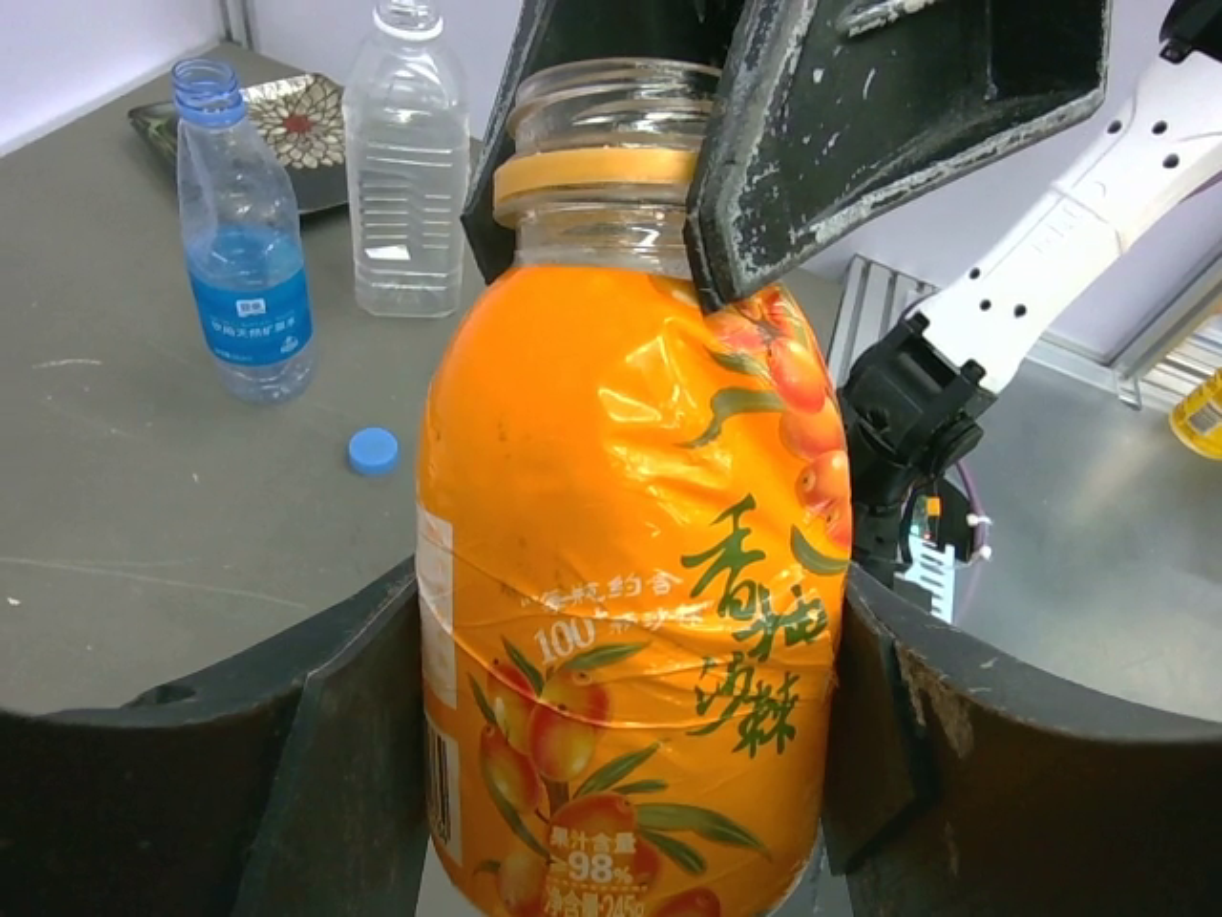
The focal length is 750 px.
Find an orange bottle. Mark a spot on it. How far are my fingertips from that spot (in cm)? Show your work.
Where the fingertips would meet: pixel (625, 556), depth ≈ 14.9 cm
Orange bottle: pixel (634, 535), depth ≈ 8.6 cm
Forward = object depth - fingertip depth = 8.6 - 14.9 = -6.3 cm
Right of the fingertips ≈ 0.1 cm
Down from the fingertips ≈ -1.0 cm
Straight-line distance = sqrt(forward^2 + right^2 + down^2) = sqrt((-6.3)^2 + 0.1^2 + (-1.0)^2) = 6.4 cm
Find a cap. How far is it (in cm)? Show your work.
Position in the image: (371, 447)
Edge pixels: (348, 451), (398, 451)
Span in the image = 398 - 348 = 50 px
True span ≈ 3.2 cm
Depth = focal length * true span / span in the image = 750 * 3.2 / 50 = 48.0 cm
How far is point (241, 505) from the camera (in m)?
0.467
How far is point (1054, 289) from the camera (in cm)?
43.0
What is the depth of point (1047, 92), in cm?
11.4
